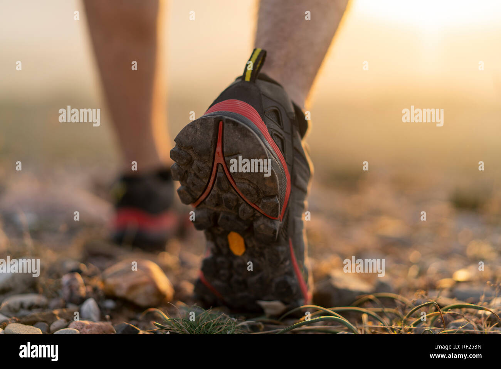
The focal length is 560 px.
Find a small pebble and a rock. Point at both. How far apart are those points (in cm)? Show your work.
Small pebble: pixel (21, 329), depth ≈ 44.9 cm
Rock: pixel (138, 283), depth ≈ 54.0 cm
Difference across the image ≈ 7.8 cm
Depth difference = 54.0 − 44.9 = 9.1 cm
Total distance = √(difference across the image² + depth difference²) = √(7.8² + 9.1²) = 12.0 cm
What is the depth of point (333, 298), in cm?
57.2
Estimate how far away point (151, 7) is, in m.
0.73
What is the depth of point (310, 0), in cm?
49.7
